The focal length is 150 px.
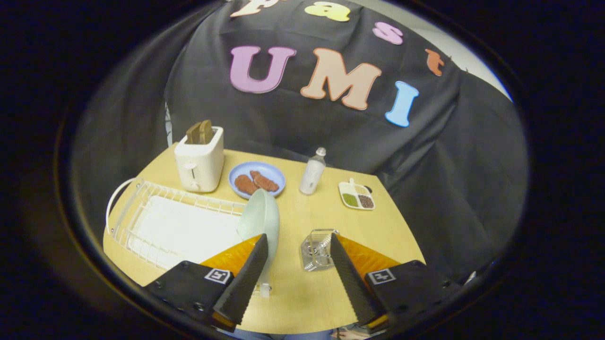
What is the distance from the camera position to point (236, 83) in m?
0.569

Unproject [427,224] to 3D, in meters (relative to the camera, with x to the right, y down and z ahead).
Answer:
(0.823, 0.376, 0.763)

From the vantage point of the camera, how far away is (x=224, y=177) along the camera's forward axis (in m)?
0.535

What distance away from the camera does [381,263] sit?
0.266 feet

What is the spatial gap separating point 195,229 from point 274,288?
0.257 meters

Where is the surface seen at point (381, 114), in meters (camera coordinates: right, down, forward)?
(0.428, -0.406, 0.735)

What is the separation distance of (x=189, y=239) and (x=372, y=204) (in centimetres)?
67.5

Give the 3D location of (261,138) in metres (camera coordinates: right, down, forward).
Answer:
(-0.249, -0.243, 0.807)

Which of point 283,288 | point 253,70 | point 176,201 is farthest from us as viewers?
point 253,70

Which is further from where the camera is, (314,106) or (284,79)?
(314,106)

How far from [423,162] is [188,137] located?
134.3 cm

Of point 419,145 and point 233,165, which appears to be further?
point 419,145

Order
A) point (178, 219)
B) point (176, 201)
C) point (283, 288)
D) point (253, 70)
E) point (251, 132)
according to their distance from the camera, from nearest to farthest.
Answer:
1. point (283, 288)
2. point (178, 219)
3. point (176, 201)
4. point (253, 70)
5. point (251, 132)

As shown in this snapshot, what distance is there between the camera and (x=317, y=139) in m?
0.831

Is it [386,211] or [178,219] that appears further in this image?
[386,211]

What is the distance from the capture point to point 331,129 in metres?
0.796

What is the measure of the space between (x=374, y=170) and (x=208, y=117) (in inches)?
42.22

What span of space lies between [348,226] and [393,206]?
34.2cm

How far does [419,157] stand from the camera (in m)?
0.865

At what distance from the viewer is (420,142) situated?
82.4cm

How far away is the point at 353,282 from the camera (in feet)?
0.226

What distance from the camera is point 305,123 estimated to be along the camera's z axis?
771mm

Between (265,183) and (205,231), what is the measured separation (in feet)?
0.960
